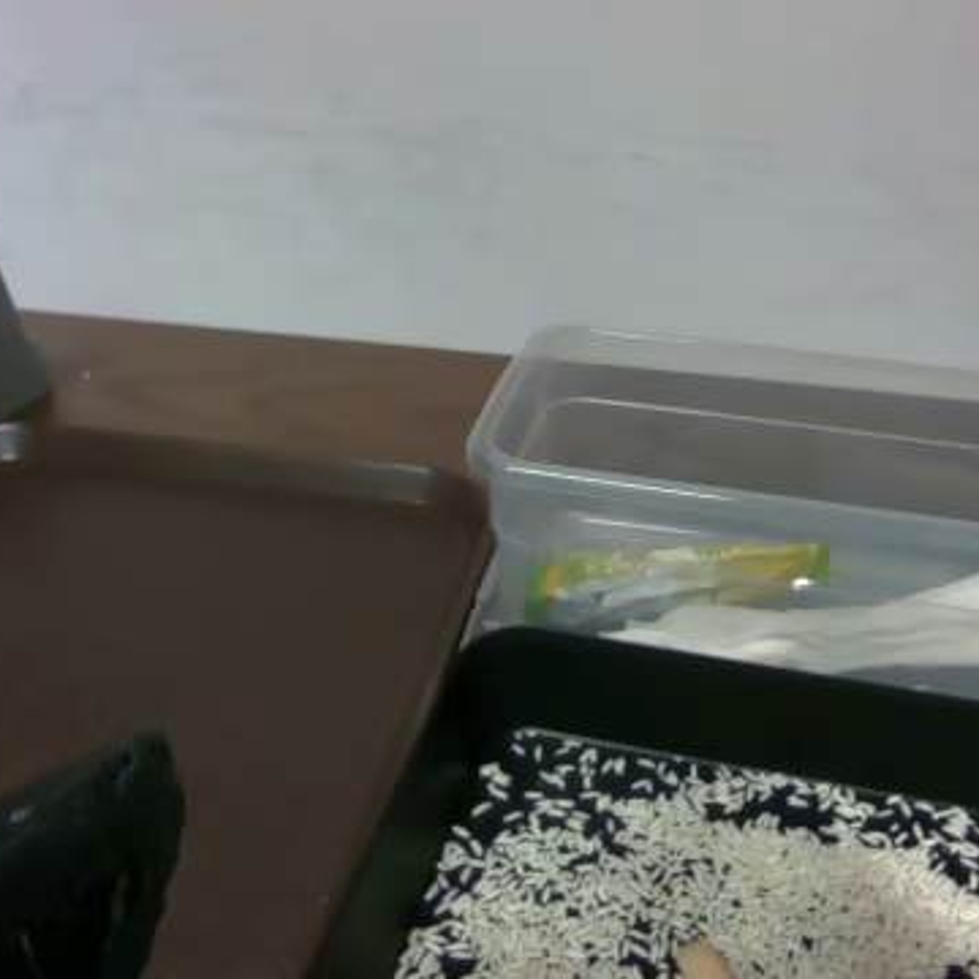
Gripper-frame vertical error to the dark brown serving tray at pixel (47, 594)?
For the arm to point straight at the dark brown serving tray at pixel (47, 594), its up/down shift in the end effector's frame is 4.8 in down.
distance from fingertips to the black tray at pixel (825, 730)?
Measured from the fingertips, the black tray at pixel (825, 730) is 9.0 in away.
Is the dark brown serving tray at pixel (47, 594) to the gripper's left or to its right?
To reach the dark brown serving tray at pixel (47, 594), the hand has to go left.
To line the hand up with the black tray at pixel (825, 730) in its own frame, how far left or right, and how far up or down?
To line the gripper up with the black tray at pixel (825, 730) in its own frame, it should move 3.0 in right and 5.2 in down.
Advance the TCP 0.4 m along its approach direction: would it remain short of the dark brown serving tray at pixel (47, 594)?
no
